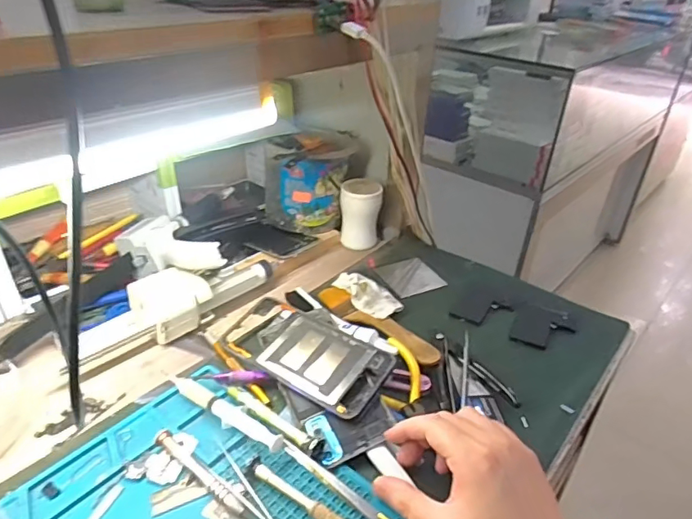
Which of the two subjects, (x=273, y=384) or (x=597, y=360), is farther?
(x=597, y=360)

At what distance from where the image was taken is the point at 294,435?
15.63 inches

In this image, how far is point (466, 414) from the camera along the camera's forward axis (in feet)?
1.25

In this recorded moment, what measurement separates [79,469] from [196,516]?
0.10 m

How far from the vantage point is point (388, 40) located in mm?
465

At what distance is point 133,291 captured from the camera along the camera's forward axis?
0.51m

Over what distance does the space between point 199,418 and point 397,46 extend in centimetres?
39.6

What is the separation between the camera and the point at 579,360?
1.633 feet

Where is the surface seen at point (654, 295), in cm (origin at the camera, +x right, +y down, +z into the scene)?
(133.6, 15.7, 215.1)

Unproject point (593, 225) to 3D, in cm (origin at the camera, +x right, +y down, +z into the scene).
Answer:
(102.5, -14.1, 205.9)

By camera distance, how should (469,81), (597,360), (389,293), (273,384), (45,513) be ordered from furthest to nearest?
(469,81) > (389,293) > (597,360) > (273,384) > (45,513)

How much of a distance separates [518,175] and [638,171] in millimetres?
1111

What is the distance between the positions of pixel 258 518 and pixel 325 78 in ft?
1.79

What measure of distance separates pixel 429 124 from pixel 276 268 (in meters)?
0.87

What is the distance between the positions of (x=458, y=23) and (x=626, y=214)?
4.584 feet

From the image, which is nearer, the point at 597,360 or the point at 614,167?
the point at 597,360

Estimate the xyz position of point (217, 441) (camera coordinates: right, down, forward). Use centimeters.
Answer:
(-10.3, 14.5, 39.6)

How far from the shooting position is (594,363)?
0.49 meters

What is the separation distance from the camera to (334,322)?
1.597 ft

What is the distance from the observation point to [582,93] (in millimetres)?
1162

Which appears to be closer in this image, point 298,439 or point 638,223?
point 298,439

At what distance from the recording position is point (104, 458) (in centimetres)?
38.7

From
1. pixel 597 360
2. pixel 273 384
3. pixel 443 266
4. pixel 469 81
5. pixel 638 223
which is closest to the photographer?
pixel 273 384
